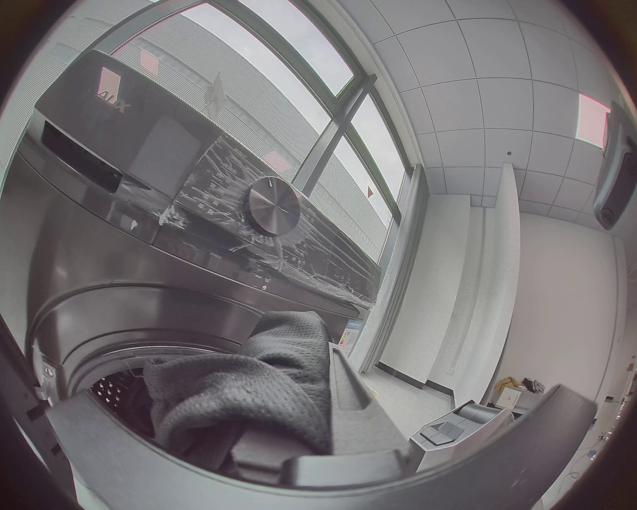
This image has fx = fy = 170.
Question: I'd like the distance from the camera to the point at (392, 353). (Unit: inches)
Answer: 77.9 inches

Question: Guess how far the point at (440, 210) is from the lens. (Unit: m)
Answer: 2.279 metres

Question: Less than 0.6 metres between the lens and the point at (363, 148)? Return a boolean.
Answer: False

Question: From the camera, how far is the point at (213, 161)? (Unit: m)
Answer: 0.127 metres

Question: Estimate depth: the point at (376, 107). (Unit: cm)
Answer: 144.5 centimetres

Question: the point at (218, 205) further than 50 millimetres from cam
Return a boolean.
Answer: True

